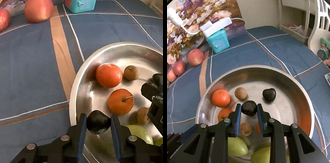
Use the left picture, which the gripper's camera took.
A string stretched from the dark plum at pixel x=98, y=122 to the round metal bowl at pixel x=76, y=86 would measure 5.3 cm.
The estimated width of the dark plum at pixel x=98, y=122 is 2.5 cm.
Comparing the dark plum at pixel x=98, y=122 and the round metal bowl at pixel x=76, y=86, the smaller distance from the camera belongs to the dark plum.
